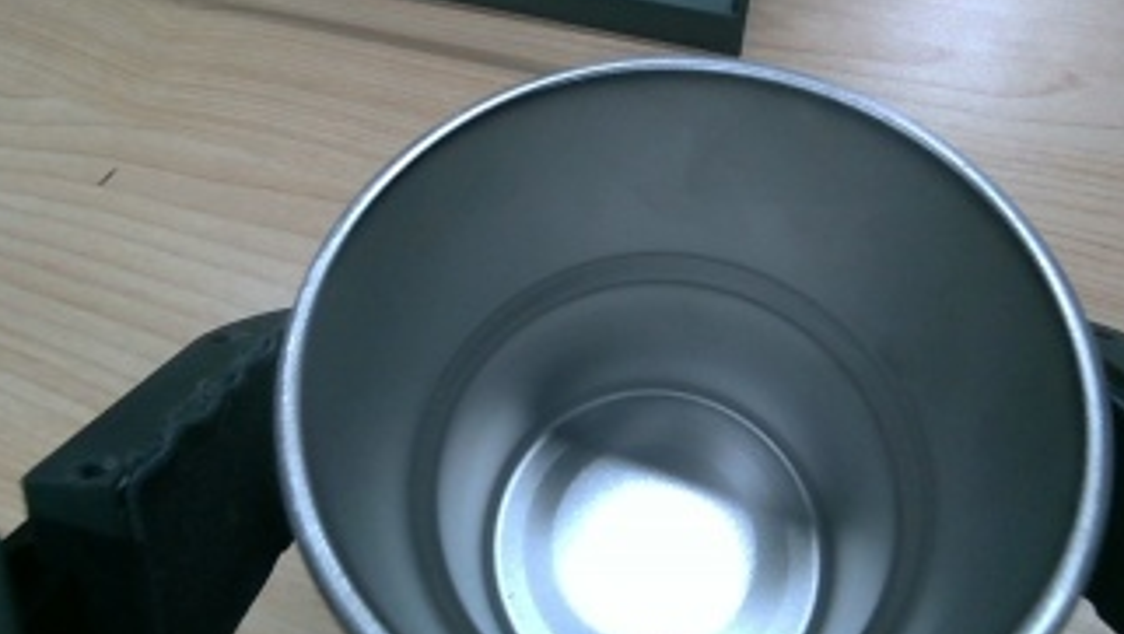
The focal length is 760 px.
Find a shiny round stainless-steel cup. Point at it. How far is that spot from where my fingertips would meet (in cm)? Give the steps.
Where the fingertips would meet: at (643, 338), depth ≈ 11.2 cm
Shiny round stainless-steel cup: at (691, 415), depth ≈ 12.3 cm
Ahead = object depth - fingertip depth = 12.3 - 11.2 = 1.1 cm
Right of the fingertips ≈ 0.9 cm
Down from the fingertips ≈ 1.3 cm
Straight-line distance = √(ahead² + right² + down²) = √(1.1² + 0.9² + 1.3²) = 1.9 cm
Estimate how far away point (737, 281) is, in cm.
10.0
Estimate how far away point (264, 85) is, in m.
0.22
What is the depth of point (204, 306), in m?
0.18
